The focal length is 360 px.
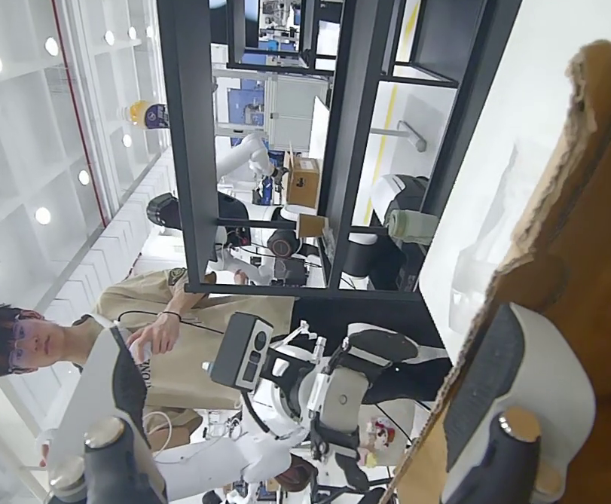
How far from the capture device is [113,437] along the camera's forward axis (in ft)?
0.239

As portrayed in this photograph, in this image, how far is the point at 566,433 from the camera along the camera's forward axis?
0.067 metres

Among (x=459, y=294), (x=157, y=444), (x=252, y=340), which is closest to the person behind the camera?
(x=252, y=340)

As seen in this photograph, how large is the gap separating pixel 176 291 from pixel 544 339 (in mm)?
930

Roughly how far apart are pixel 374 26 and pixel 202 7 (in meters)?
0.386

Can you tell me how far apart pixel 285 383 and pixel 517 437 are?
1.120ft

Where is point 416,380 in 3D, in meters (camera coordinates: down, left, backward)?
(0.381, -0.321, -1.008)

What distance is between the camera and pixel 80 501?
0.072 metres

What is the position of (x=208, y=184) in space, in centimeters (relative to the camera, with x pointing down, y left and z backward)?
(-14.8, 22.5, -87.6)

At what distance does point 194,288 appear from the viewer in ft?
2.659

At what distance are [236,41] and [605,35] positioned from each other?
1.364 metres

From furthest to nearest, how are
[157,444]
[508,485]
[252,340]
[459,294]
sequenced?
1. [157,444]
2. [459,294]
3. [252,340]
4. [508,485]

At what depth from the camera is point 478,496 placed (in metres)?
0.057

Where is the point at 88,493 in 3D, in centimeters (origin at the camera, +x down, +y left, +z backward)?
(4.7, 4.2, -6.6)

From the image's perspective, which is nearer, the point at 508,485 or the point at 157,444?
the point at 508,485

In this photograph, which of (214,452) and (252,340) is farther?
(214,452)

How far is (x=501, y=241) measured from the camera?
18.52 inches

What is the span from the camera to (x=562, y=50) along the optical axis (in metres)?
0.387

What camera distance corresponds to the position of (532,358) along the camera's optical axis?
7.2 cm

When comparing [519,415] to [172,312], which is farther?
[172,312]

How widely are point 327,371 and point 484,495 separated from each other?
0.947 feet

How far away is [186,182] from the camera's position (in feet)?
2.316
